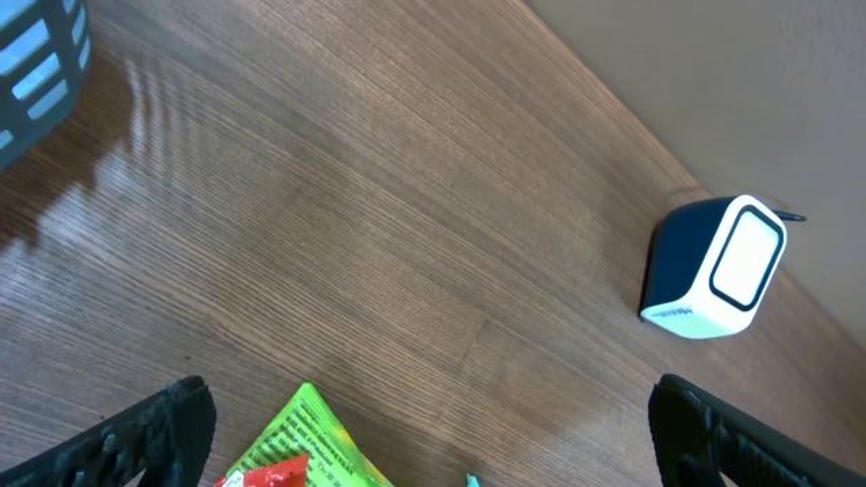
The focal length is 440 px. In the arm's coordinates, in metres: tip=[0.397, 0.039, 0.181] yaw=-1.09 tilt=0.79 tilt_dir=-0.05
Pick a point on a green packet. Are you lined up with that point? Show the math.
Green packet: pixel (305, 430)
Spot straight below the gripper: (282, 356)
Gap right in the picture ≈ 0.009 m
Gap up in the picture ≈ -0.037 m
Picture right, in the arm's axes = (cos(yaw), sin(yaw)) = (cos(-1.09), sin(-1.09)) = (0.462, -0.887)
Picture up, in the arm's axes = (-sin(yaw), cos(yaw)) = (0.887, 0.462)
Move = gap right × picture right + gap up × picture up = 0.009 × (0.462, -0.887) + (-0.037) × (0.887, 0.462) = (-0.029, -0.025) m
New position = tip + move = (0.397, 0.039) + (-0.029, -0.025) = (0.368, 0.014) m
Length of the move = √((-0.029)² + (-0.025)²) = 0.038 m
Lined up (within 0.02 m)? 0.038 ≥ 0.02, so no
